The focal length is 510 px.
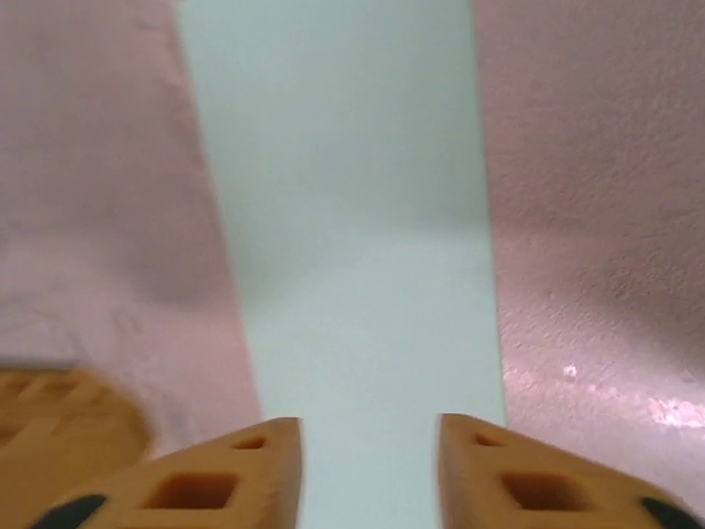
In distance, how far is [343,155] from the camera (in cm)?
13.7

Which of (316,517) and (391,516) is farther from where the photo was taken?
(316,517)

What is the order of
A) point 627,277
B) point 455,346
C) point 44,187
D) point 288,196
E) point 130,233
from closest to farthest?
point 627,277 → point 455,346 → point 288,196 → point 130,233 → point 44,187

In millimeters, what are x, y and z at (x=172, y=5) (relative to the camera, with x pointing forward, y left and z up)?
(164, 58, 83)

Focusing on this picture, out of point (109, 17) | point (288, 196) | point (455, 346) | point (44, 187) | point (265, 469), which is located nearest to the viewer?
point (265, 469)

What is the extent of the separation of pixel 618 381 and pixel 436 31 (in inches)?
3.32

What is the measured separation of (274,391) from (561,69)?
147 millimetres

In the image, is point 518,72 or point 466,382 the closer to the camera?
point 518,72

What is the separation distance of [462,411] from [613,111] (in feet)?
0.273

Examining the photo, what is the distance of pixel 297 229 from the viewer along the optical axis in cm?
15.7

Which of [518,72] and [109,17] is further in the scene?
[109,17]

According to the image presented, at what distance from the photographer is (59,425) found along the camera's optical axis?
13.0 cm

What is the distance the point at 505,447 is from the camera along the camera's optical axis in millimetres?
78

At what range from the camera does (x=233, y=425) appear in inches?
8.76

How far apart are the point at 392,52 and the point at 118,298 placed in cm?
20.2

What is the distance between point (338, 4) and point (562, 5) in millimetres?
55

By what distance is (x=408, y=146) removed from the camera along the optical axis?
4.83 inches

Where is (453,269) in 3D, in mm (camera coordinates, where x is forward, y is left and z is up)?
(125, -25, -1)

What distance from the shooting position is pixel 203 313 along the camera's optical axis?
0.210m

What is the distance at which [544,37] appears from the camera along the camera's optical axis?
95mm

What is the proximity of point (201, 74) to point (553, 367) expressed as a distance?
136mm

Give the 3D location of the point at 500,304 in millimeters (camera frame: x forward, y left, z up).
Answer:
(119, -35, -9)

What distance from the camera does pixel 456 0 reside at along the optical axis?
4.10 inches
